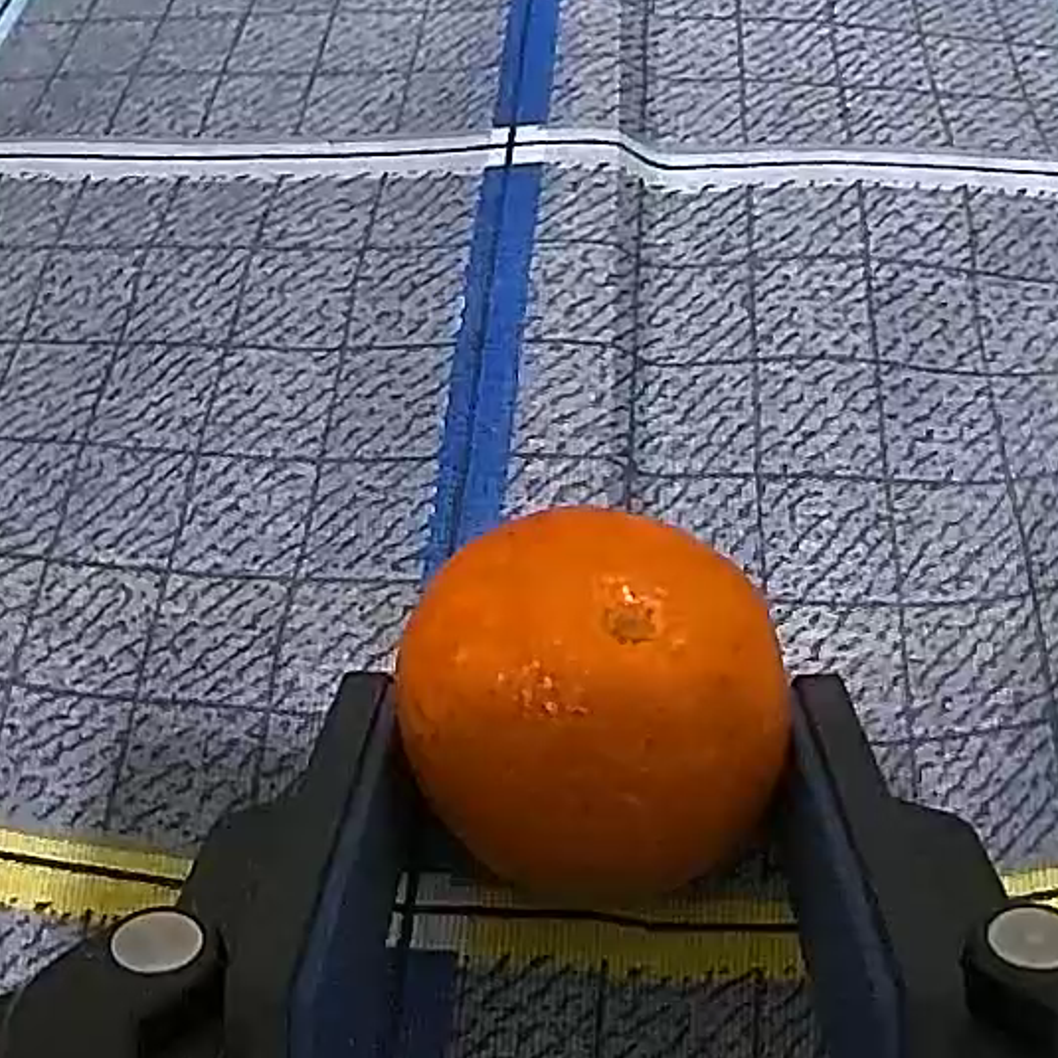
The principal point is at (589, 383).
Question: How many millimetres is the mandarin from the camera along each axis? The axes are x right, y down, z forward; give signed x, y, z.
Answer: (1, 25, 101)

